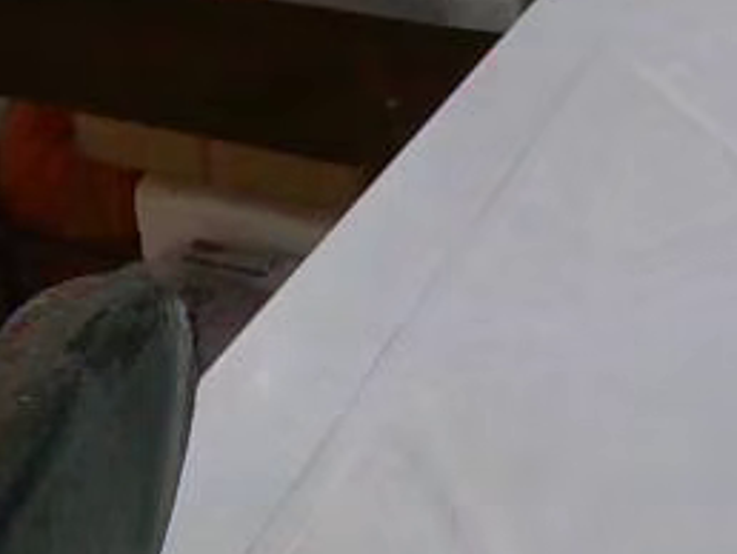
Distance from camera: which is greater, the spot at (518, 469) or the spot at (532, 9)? spot at (532, 9)
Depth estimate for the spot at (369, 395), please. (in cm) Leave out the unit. 20.6
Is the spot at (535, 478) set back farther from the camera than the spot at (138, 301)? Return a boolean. True
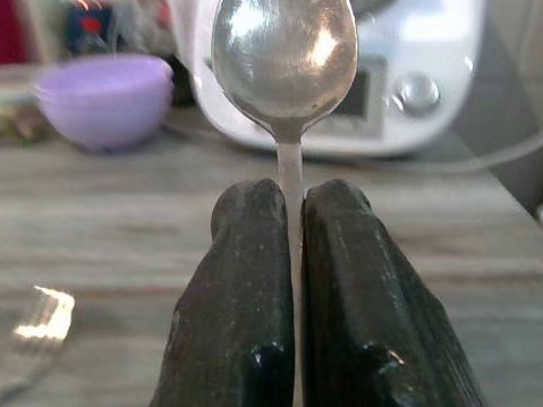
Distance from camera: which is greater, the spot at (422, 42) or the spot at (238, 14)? spot at (422, 42)
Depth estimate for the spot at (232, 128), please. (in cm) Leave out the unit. 45.6
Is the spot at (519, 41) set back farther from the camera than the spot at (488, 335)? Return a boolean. True
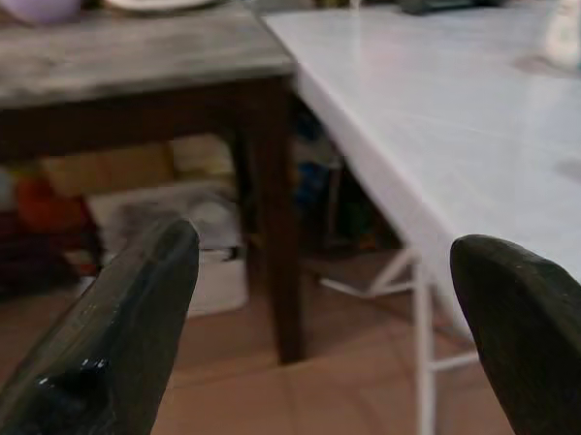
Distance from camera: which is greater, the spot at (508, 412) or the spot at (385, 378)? spot at (385, 378)
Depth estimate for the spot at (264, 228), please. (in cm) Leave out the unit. 69.0
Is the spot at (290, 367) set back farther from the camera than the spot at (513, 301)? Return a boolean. True
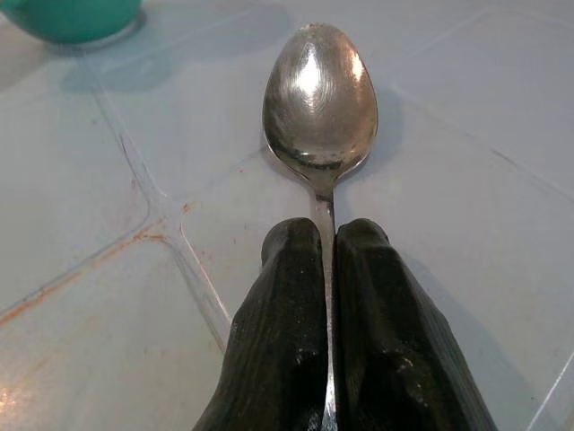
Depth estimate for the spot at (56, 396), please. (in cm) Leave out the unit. 8.6
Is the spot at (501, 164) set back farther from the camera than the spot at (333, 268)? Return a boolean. True
